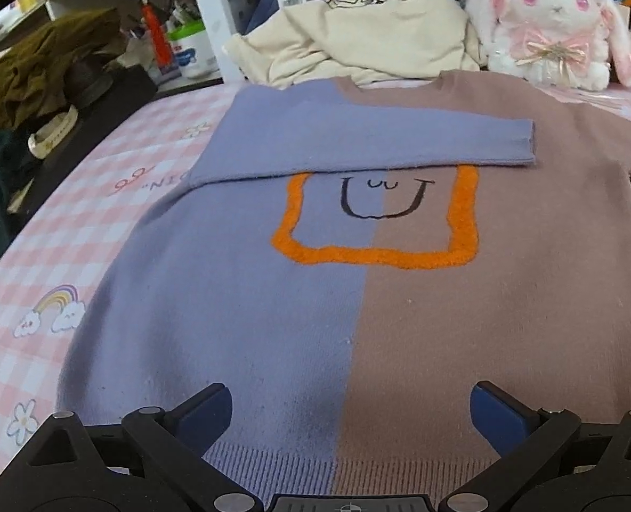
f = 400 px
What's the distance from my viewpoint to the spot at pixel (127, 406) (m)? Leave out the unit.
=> 0.201
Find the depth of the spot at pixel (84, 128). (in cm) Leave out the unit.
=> 52.2
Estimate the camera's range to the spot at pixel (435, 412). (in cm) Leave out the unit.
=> 16.3
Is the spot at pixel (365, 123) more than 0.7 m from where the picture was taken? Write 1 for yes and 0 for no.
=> 0
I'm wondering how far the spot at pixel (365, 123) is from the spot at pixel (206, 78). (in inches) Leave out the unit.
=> 16.8
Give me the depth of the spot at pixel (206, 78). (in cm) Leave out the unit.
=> 64.5
